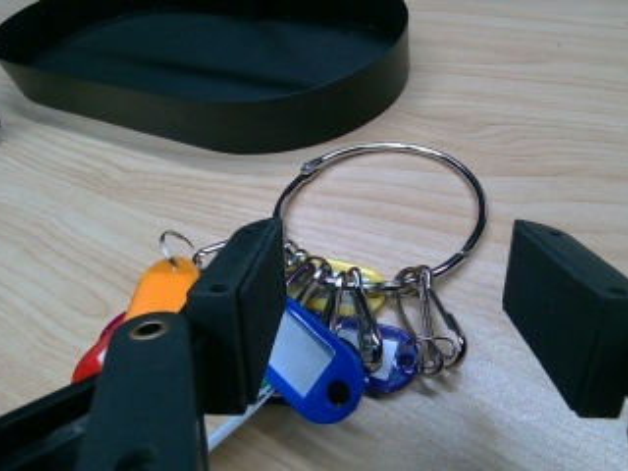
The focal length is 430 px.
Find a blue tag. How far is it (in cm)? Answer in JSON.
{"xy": [313, 371], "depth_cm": 11.2}
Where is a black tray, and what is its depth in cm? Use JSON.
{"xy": [244, 77], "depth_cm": 26.8}
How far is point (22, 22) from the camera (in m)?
0.309
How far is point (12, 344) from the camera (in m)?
0.154
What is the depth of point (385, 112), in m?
0.228
